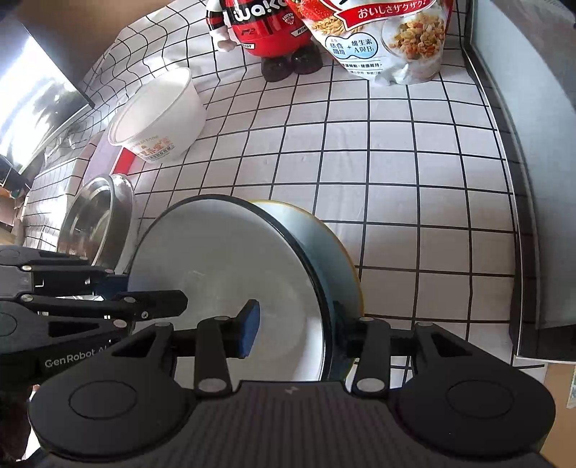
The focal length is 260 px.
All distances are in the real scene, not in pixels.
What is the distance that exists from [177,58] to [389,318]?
0.487 metres

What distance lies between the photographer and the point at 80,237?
32.5 cm

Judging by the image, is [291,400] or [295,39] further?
[295,39]

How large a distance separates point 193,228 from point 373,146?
19.6 centimetres

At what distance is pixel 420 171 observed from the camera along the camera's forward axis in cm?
22.8

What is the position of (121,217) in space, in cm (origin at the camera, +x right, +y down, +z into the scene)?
(-20.1, -3.0, 27.1)

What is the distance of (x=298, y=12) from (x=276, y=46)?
6.1cm

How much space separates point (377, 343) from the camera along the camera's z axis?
7.6 cm

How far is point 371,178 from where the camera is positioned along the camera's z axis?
0.242 meters

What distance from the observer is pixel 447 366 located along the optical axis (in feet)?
0.191

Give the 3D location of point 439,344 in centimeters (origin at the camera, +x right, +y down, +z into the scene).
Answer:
(4.9, 3.4, 7.5)

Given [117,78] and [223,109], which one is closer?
[223,109]

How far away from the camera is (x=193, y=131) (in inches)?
12.64

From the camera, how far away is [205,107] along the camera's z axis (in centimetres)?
36.7

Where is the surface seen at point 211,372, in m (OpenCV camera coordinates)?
(-0.020, 0.033, 0.060)

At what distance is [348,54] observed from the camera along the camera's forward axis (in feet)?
0.791

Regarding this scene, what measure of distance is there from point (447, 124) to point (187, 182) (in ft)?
1.038

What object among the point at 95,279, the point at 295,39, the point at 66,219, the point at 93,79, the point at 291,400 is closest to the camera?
the point at 291,400

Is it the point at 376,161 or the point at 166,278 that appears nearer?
the point at 166,278

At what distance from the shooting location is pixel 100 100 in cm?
45.1

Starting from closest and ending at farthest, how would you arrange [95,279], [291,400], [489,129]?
1. [291,400]
2. [95,279]
3. [489,129]

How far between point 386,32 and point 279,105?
0.539 ft

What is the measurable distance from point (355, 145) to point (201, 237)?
0.614ft
